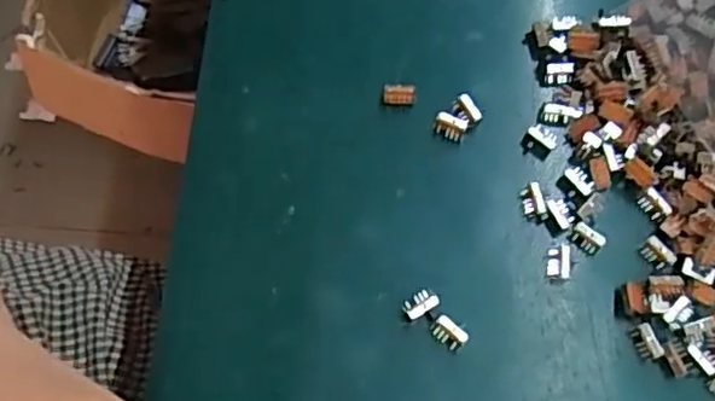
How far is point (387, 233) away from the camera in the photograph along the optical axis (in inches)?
11.53

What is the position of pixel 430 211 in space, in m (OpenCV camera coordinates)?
(0.030, 0.005, 0.298)

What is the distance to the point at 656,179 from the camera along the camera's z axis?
0.292 m

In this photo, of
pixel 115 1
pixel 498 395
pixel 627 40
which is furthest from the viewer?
pixel 115 1

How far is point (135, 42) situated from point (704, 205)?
92.5 cm

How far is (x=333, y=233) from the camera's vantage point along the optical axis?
0.290 m

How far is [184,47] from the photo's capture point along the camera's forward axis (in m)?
1.011

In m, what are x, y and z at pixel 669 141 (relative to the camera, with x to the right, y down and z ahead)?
(0.125, -0.023, 0.290)

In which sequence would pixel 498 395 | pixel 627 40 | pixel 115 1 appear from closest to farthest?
1. pixel 498 395
2. pixel 627 40
3. pixel 115 1

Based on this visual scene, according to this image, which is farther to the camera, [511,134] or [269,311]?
[511,134]

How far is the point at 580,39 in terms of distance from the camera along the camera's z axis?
30.9 cm

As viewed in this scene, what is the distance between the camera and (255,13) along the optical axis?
1.062ft

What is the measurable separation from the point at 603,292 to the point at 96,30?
0.945m

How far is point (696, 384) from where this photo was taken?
0.274 meters

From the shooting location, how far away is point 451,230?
295 mm

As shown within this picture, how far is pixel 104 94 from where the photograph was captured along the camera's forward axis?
847mm

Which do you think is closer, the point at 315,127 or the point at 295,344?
the point at 295,344

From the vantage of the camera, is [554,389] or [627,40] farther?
[627,40]

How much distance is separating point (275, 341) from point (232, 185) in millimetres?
65

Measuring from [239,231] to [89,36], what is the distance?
873 mm

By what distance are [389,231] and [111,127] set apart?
709mm

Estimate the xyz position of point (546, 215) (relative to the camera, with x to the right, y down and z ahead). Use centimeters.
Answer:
(7.6, 0.6, 29.2)
